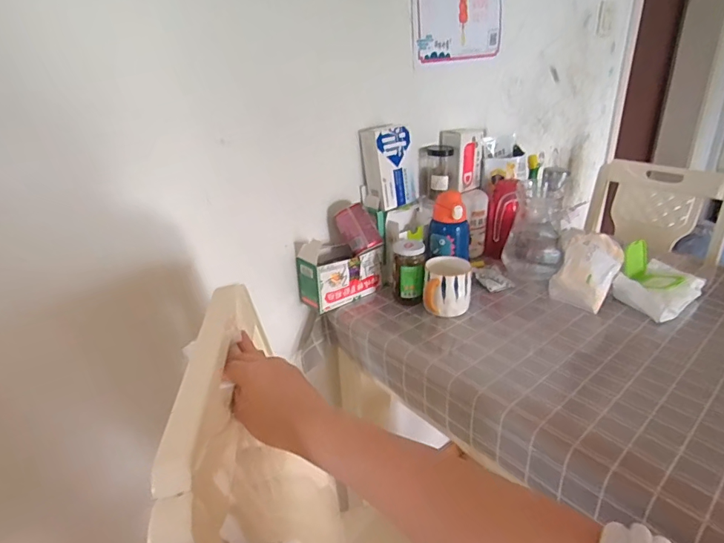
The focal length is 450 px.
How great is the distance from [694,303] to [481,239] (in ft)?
1.517

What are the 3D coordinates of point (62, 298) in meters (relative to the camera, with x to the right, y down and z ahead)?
(-0.426, 0.039, 0.699)

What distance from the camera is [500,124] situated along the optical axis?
116.0 cm

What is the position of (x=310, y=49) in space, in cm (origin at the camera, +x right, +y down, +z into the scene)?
(-8.4, -37.8, 78.0)

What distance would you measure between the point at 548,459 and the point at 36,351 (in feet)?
2.381

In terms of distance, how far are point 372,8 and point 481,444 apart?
762mm

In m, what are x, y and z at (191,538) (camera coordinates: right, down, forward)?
(-0.110, 0.174, 0.308)

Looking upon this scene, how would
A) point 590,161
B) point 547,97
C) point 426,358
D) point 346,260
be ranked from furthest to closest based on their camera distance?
point 590,161 > point 547,97 > point 346,260 > point 426,358

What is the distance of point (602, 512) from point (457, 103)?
0.882 meters

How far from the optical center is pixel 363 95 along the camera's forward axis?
86.2 centimetres

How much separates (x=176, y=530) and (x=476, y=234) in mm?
894

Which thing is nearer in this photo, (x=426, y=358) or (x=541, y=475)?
(x=541, y=475)

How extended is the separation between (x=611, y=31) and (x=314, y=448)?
1686mm

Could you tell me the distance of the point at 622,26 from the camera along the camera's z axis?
4.828 feet

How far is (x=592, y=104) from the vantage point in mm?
1509

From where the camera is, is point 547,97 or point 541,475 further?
point 547,97

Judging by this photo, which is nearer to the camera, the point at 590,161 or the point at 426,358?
the point at 426,358

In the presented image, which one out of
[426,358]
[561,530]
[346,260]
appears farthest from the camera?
[346,260]

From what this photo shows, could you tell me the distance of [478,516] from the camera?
11.63 inches

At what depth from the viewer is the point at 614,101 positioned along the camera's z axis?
62.33 inches

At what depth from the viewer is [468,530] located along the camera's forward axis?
0.300m

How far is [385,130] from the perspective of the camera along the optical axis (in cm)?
86.8

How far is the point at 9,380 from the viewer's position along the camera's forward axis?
695 mm
